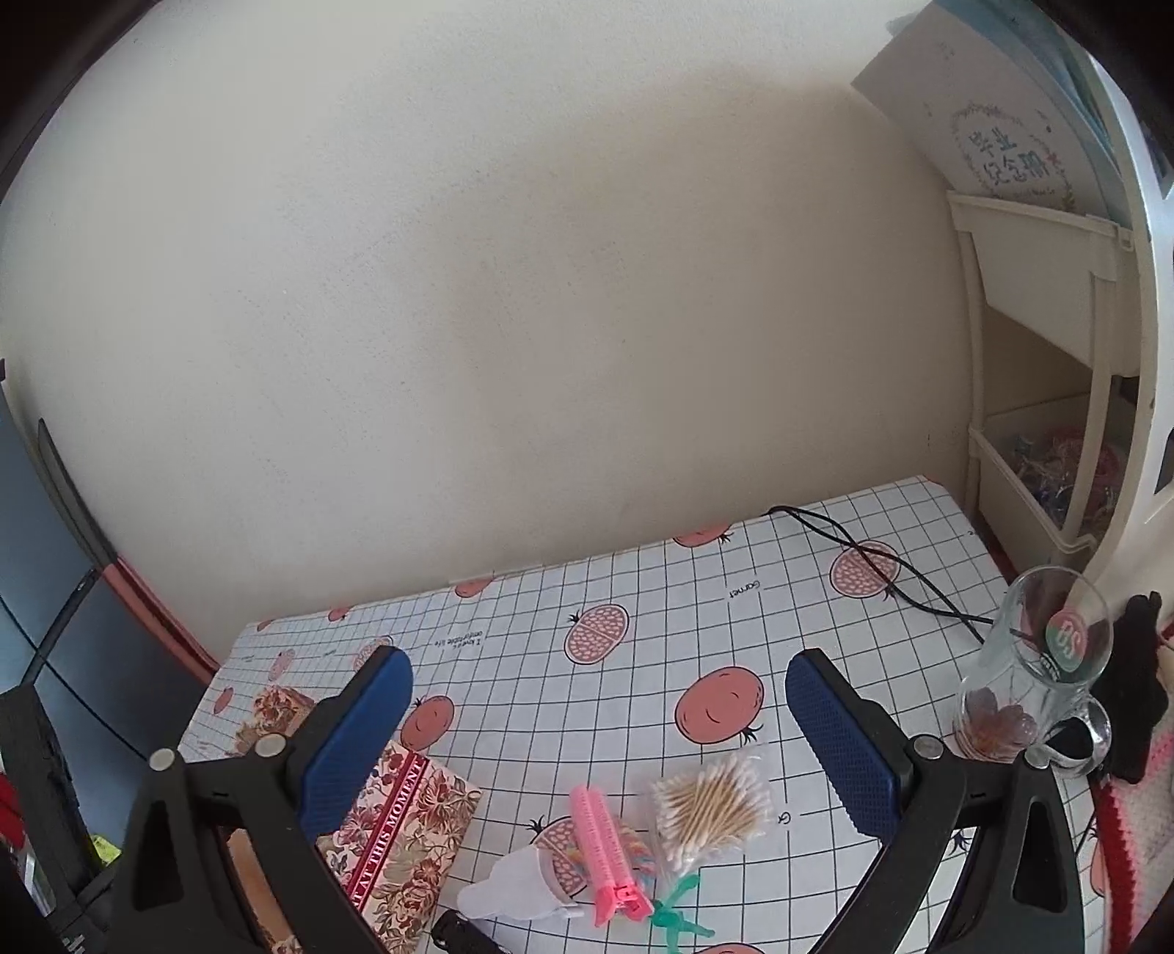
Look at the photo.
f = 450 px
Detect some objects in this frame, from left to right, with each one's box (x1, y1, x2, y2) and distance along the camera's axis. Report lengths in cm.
floral box: [229, 742, 482, 954], 22.6 cm
cotton swab pack: [569, 785, 653, 927], 20.0 cm
cotton swab pack: [651, 749, 774, 877], 23.0 cm

